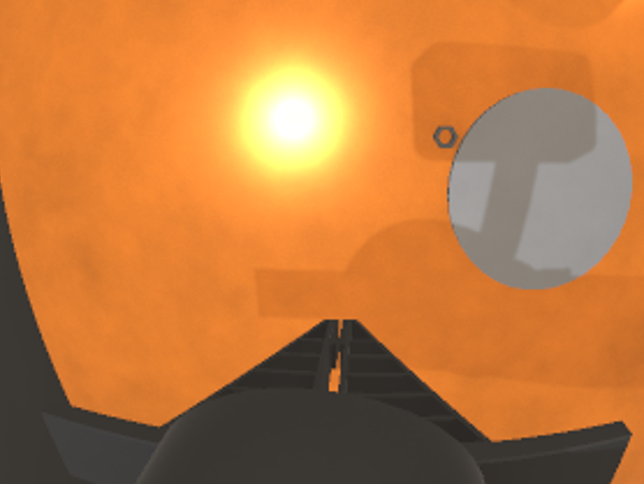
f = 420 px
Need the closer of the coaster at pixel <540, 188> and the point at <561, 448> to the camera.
The coaster at pixel <540, 188> and the point at <561, 448> differ in depth, and the closer of them is the point at <561, 448>.

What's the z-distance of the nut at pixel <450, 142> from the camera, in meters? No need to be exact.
In this image, the depth of the nut at pixel <450, 142> is roughly 0.18 m.

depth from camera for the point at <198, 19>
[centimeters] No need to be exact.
The distance between the lens and the point at <198, 19> is 17 cm.

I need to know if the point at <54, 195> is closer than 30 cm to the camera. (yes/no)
yes

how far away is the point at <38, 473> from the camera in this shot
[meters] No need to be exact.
From the viewpoint of this photo, the point at <38, 473> is 0.43 m away.

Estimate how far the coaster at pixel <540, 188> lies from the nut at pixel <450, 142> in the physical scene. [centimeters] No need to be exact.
A string stretched from the nut at pixel <450, 142> to the coaster at pixel <540, 188> would measure 5 cm.

